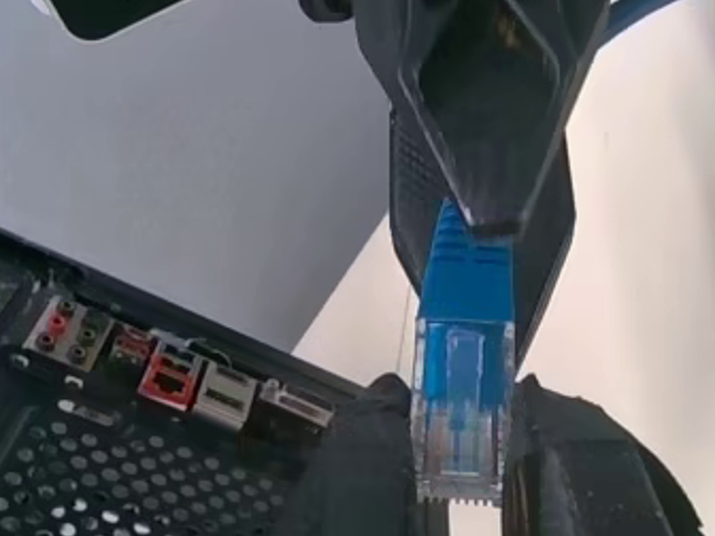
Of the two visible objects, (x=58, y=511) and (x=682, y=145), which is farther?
(x=682, y=145)

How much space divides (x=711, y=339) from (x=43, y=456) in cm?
20.8

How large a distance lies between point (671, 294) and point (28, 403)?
21.4cm

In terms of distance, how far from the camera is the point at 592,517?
0.067 m

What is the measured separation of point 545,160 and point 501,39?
0.043 ft

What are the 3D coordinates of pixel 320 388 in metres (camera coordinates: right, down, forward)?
(-0.016, 0.052, 0.359)

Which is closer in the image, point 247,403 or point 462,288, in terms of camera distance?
point 462,288

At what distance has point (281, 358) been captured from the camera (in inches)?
14.28

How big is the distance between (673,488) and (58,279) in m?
0.298

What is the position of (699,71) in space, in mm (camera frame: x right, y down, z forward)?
(125, -72, 310)

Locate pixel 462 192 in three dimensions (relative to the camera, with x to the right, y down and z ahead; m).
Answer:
(0.011, -0.008, 0.089)

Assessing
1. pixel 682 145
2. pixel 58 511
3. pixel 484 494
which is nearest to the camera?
pixel 484 494

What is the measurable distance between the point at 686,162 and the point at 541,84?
226mm

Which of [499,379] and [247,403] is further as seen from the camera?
[247,403]

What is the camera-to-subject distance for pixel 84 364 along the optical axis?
0.306 metres

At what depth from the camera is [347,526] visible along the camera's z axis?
6.7 centimetres

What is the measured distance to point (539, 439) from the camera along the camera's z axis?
0.258 feet

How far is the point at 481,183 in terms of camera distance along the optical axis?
88 millimetres

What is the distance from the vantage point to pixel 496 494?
8.7 centimetres

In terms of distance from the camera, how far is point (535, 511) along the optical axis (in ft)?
0.248

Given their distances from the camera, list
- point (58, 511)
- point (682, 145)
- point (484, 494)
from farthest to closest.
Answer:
point (682, 145)
point (58, 511)
point (484, 494)

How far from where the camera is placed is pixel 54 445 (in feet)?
0.889
